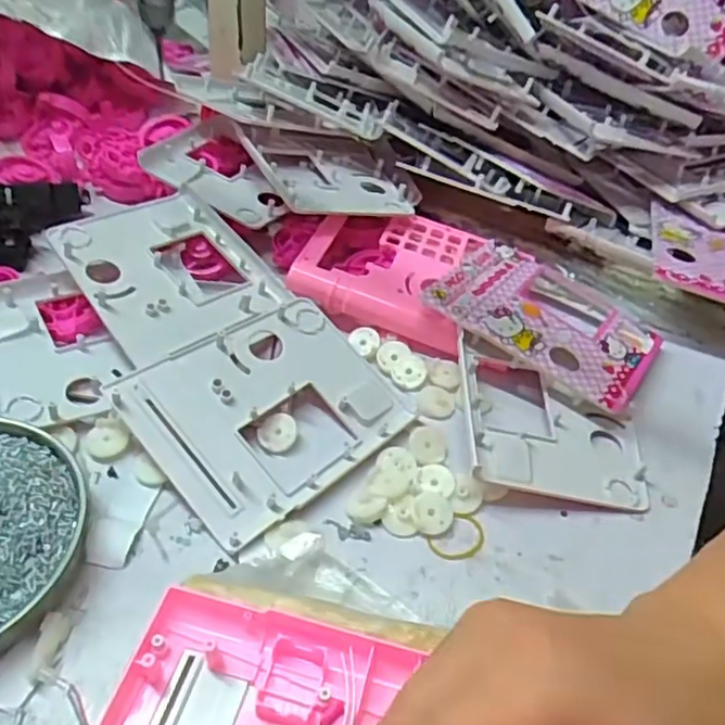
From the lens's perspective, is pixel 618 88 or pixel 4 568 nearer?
pixel 4 568

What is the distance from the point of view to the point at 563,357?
0.42 m

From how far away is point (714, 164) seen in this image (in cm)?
59.8

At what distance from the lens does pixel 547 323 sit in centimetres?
44.2

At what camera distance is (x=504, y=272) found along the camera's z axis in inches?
18.74

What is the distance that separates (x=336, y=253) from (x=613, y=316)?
8.27 inches

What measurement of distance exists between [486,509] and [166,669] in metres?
0.18

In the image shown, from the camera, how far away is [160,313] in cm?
42.9

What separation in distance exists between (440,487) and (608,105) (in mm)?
404

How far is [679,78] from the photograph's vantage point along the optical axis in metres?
0.49

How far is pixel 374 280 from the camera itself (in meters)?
0.47

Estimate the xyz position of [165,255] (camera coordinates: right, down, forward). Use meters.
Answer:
(-0.140, -0.076, 0.482)

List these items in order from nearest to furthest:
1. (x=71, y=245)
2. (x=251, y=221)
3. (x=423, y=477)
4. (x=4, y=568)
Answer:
(x=4, y=568) < (x=423, y=477) < (x=71, y=245) < (x=251, y=221)

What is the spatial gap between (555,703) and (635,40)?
1.685 ft

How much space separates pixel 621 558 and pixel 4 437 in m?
0.33

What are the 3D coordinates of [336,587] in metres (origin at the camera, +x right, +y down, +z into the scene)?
(-0.012, 0.110, 0.330)

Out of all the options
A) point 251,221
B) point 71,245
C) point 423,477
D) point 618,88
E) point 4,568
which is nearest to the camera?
point 4,568

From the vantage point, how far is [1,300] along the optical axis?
0.42m

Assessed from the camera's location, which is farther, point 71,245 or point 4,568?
point 71,245

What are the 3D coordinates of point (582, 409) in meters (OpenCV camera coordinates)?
(0.136, 0.029, 0.419)

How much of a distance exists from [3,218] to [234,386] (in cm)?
23.3

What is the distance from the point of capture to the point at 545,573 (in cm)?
34.8
